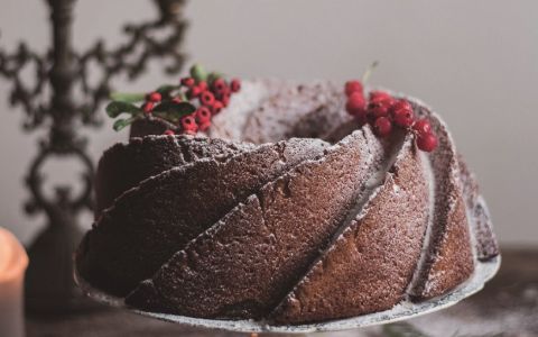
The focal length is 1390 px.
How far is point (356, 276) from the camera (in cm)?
83.8
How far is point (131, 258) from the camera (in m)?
0.855
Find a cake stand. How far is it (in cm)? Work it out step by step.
Position in the image: (341, 324)
Edges: (85, 293), (492, 276)
Size in pixels = sqrt((492 - 85)^2 + (293 - 276)^2) = 407 px
Real size: about 25.0 cm
Depth = focal length * real size / size in pixels = 1390 * 25.0 / 407 = 85.4 cm
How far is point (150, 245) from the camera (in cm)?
84.7
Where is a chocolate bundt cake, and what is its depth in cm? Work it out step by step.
Position in the image: (285, 212)
Edges: (96, 219), (487, 209)
Size in pixels = sqrt((487 - 96)^2 + (219 - 209)^2) = 391 px
Real size: about 23.8 cm
Depth = focal length * real size / size in pixels = 1390 * 23.8 / 391 = 84.6 cm
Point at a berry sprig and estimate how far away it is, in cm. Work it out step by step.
Position in the image: (178, 102)
Edges: (109, 115), (240, 89)
Size in pixels = sqrt((240 - 109)^2 + (115 - 89)^2) = 134 px
Real size: about 9.0 cm
Depth = focal length * real size / size in pixels = 1390 * 9.0 / 134 = 93.4 cm
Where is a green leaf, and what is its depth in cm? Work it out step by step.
Position in the image: (174, 110)
Edges: (152, 111), (195, 109)
Size in pixels = sqrt((195 - 152)^2 + (111 - 109)^2) = 43 px
Real size: about 2.8 cm
Depth = focal length * real size / size in pixels = 1390 * 2.8 / 43 = 90.5 cm
